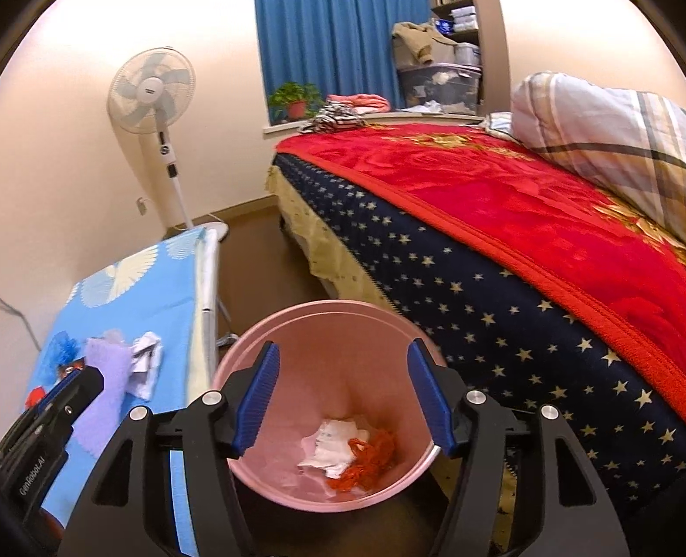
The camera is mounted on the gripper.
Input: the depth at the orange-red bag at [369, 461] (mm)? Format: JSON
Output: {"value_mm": 363}
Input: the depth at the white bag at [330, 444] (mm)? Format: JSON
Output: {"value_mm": 403}
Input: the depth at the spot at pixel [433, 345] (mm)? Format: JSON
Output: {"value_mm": 271}
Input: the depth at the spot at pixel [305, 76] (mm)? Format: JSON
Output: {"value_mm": 1715}
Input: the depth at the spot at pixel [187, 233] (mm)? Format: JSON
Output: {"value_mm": 541}
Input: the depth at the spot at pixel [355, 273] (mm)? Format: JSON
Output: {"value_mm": 410}
